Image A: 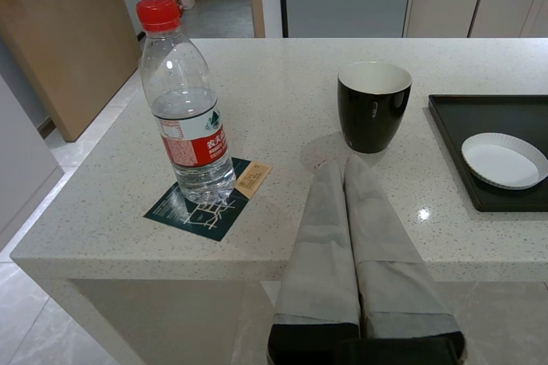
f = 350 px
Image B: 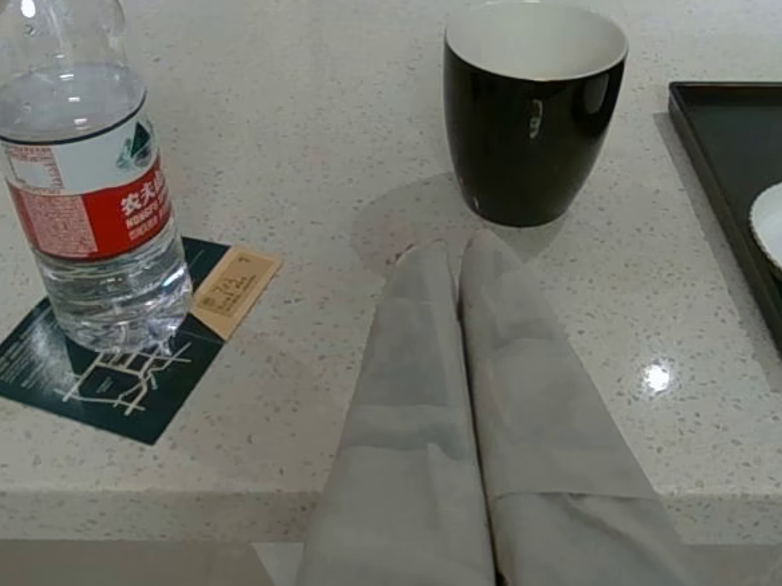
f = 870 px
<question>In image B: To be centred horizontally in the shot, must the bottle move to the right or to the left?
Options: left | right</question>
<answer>right</answer>
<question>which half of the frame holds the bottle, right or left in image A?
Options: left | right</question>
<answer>left</answer>
